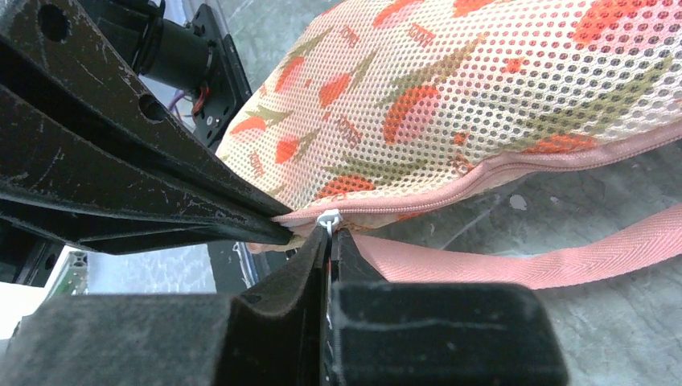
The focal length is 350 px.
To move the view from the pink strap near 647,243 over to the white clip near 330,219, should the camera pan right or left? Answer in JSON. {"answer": "left"}
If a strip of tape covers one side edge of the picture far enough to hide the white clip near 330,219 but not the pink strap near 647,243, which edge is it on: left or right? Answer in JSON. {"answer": "left"}
